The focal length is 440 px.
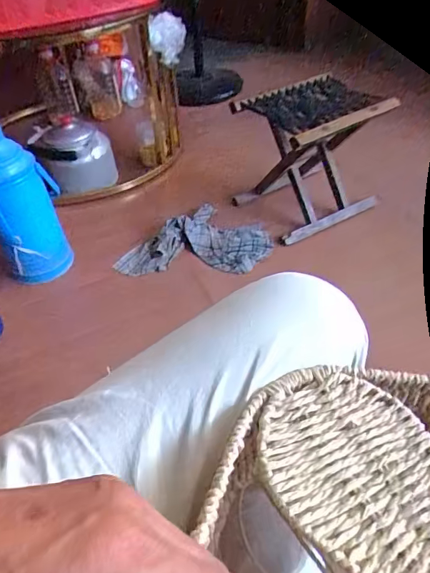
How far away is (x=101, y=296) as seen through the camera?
3.537ft

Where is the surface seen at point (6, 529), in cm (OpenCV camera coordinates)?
(-7.6, 8.8, 16.1)

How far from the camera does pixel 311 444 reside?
0.911ft

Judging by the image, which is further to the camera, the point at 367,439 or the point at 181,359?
the point at 181,359

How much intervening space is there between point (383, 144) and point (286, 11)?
3.370ft

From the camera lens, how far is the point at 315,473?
265mm

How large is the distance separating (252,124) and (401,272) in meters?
0.663

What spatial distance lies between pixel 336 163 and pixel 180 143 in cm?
55.5

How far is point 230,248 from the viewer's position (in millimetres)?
1161

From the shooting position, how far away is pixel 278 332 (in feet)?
1.081

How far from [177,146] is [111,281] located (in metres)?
0.599

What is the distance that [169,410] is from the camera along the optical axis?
0.980 feet

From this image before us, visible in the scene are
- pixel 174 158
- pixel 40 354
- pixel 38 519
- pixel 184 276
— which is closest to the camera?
pixel 38 519

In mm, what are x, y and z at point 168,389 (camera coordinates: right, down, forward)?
(-32, 71, 307)

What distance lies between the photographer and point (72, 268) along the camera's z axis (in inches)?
44.12

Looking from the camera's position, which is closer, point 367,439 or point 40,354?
point 367,439

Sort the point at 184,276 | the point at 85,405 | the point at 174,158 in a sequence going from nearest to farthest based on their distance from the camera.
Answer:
the point at 85,405 < the point at 184,276 < the point at 174,158

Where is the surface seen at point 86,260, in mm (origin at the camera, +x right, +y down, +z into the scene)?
(-331, -67, 1138)

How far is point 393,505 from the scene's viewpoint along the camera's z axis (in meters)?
0.253

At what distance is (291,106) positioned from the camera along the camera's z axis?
117.5cm

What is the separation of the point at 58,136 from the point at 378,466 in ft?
4.226

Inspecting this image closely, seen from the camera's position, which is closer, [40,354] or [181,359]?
[181,359]

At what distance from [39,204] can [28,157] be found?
0.103 metres
